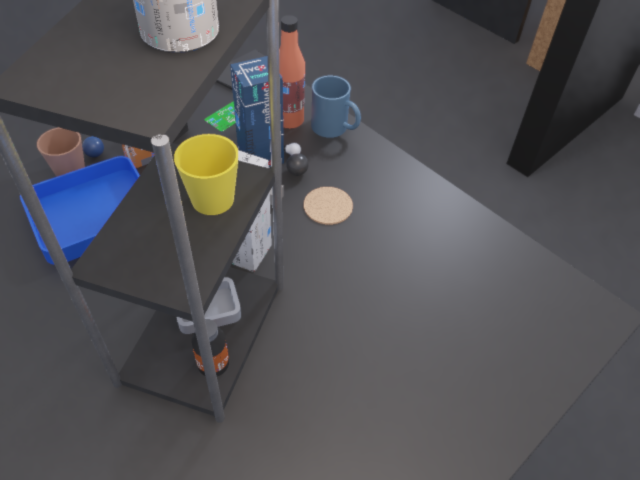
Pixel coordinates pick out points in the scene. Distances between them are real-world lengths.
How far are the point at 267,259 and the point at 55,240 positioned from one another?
462 millimetres

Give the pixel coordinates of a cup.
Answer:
[204,163]

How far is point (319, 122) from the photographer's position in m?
1.269

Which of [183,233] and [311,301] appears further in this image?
[311,301]

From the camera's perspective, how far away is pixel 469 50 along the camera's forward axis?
112.12 inches

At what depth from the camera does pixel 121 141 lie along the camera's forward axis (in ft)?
1.673

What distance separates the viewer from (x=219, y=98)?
1359 millimetres

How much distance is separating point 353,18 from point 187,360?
2.406 m

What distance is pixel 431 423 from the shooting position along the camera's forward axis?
2.990ft

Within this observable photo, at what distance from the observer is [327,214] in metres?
1.154

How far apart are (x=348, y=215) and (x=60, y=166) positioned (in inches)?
20.99

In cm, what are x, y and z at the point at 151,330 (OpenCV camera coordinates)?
(-26.1, 14.0, 97.4)

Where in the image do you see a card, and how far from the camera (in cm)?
[223, 117], 131.9 cm

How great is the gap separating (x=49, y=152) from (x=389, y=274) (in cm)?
67.0

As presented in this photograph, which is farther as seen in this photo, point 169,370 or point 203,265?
point 169,370

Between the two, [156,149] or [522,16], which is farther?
[522,16]

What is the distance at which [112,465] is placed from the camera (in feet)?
2.814

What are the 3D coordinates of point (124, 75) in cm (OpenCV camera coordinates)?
(-16.9, -14.2, 54.3)

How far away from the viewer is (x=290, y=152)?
1240 millimetres
